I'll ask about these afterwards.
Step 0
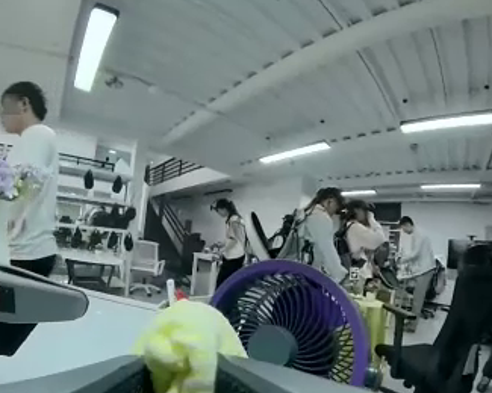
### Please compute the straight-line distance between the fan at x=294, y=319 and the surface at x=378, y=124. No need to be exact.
Approximately 3.9 meters

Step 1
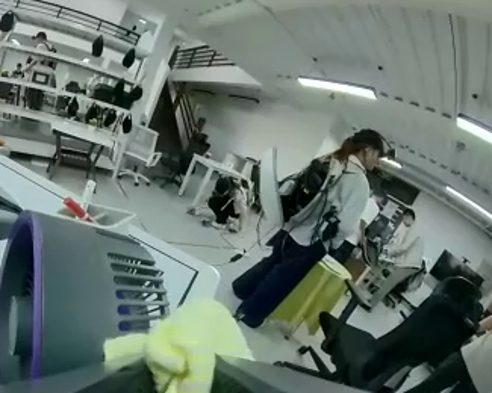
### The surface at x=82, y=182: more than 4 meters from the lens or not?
No

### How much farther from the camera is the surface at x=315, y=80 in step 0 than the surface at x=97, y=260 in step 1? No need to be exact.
2.6 meters

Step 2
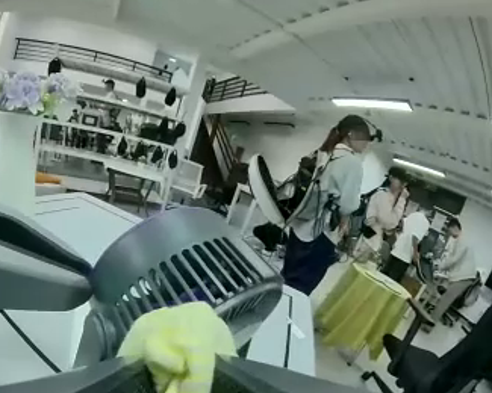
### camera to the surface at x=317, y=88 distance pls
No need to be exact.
Approximately 4.2 meters

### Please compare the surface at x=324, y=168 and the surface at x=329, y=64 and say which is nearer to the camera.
The surface at x=324, y=168

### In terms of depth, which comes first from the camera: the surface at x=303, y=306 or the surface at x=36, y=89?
The surface at x=36, y=89

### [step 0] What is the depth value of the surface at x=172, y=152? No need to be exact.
Approximately 4.5 meters

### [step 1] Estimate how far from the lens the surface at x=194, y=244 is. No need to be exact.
Approximately 2.4 meters

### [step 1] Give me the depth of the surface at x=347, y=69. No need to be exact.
Approximately 3.3 meters

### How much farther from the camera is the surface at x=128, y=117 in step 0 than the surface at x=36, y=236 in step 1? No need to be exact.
3.3 meters

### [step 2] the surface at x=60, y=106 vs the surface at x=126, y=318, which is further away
The surface at x=60, y=106

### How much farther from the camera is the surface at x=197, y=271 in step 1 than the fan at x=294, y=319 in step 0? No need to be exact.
0.3 meters

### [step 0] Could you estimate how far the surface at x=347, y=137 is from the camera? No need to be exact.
Approximately 3.9 meters

